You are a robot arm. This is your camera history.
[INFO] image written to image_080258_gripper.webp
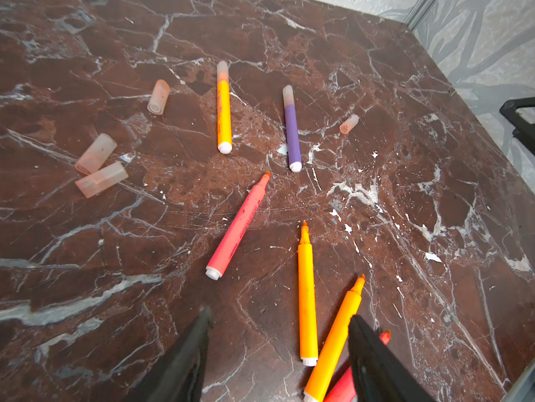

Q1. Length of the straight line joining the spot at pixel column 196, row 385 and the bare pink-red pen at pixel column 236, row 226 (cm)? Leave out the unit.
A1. 13.8

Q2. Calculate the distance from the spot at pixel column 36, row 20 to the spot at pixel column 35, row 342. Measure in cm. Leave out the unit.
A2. 31.1

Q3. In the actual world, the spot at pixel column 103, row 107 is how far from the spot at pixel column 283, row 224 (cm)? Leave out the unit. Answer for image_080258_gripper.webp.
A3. 22.1

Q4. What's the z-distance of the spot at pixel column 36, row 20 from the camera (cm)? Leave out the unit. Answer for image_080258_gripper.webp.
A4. 26.3

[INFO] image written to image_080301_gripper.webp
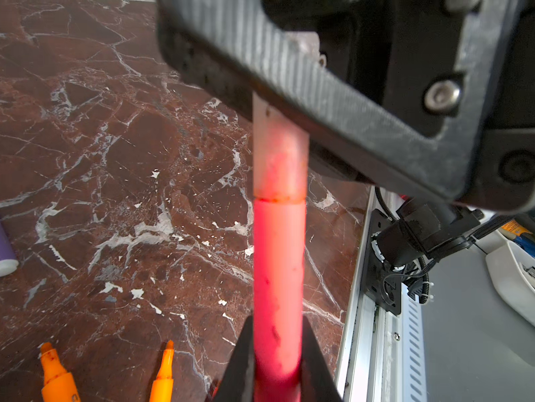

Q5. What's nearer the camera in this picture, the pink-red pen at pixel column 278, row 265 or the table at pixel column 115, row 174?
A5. pink-red pen

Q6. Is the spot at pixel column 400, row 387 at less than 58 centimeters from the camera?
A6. yes

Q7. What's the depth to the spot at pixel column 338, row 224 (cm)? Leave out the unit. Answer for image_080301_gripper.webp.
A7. 40.5

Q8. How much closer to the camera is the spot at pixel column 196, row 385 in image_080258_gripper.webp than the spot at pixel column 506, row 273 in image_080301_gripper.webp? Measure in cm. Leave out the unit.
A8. 40.1

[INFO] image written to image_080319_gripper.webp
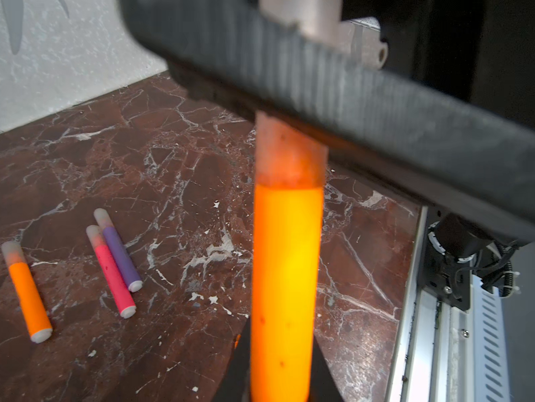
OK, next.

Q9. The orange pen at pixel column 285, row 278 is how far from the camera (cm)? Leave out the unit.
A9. 5.0

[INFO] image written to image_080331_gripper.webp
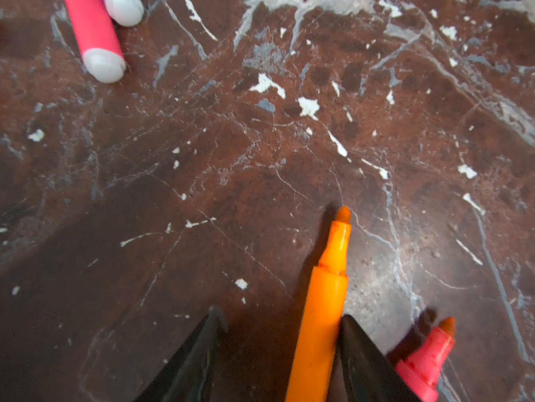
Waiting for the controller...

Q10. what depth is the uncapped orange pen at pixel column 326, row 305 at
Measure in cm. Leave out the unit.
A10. 8.8

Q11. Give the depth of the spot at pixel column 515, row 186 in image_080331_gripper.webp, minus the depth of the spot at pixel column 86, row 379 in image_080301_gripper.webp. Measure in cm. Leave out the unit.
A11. -7.4

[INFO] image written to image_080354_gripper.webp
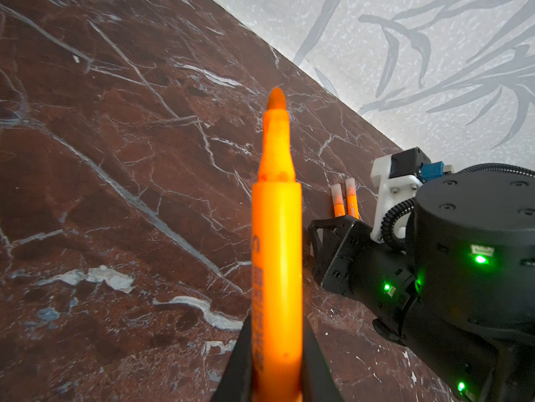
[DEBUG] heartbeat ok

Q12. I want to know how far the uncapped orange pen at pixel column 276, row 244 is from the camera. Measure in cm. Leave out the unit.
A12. 6.0

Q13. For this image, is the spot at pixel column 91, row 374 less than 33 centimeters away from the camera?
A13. yes

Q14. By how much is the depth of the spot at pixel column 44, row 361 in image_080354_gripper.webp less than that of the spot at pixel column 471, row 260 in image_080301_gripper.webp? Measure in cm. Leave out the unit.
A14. 39.3

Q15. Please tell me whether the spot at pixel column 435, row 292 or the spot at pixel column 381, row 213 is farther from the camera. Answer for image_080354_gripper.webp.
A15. spot at pixel column 381, row 213

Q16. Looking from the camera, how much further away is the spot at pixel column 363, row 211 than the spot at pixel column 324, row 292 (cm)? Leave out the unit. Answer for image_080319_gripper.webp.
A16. 9.3

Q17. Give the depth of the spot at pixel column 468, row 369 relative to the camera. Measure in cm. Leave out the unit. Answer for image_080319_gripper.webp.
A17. 26.3

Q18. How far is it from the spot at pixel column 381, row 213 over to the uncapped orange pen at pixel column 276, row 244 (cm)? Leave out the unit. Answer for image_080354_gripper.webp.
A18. 18.2

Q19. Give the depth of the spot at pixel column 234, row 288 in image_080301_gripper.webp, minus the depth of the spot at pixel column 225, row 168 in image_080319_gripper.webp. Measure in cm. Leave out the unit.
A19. -17.0

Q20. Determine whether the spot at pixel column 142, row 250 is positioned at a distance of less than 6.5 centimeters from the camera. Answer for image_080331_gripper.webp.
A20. no

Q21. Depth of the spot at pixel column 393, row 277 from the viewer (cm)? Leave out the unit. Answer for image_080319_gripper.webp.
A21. 32.9

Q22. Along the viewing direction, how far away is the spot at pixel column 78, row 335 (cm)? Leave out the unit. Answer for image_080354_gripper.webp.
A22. 16.0

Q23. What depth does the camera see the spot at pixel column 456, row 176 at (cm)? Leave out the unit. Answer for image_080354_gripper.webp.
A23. 12.6

